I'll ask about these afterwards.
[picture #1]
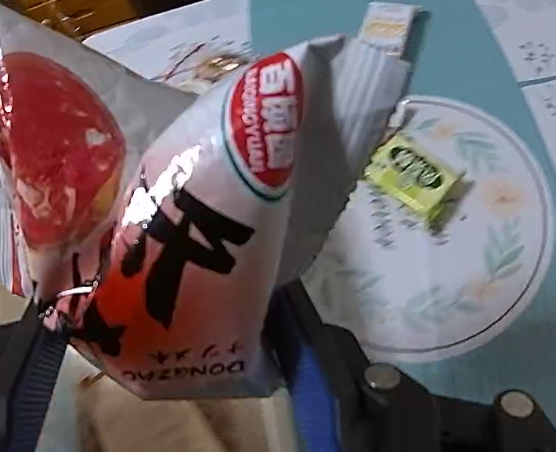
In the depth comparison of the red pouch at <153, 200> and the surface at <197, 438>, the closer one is the red pouch at <153, 200>.
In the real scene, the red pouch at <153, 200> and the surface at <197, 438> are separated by 0.19 m, point to point.
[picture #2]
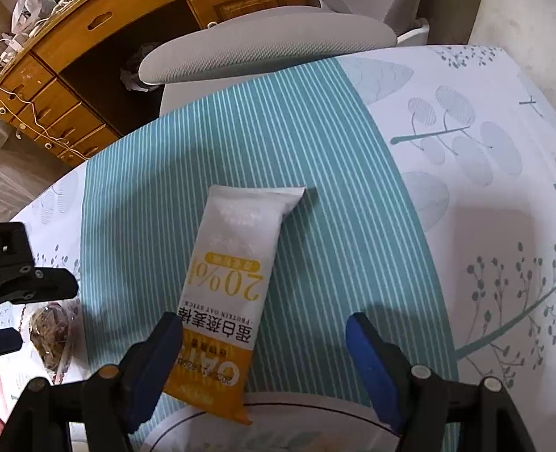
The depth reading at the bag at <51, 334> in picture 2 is 0.12 m.
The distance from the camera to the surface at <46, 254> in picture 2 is 0.18 m.
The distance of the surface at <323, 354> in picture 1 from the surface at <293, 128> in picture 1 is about 0.05 m.
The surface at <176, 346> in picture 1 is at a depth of 0.09 m.
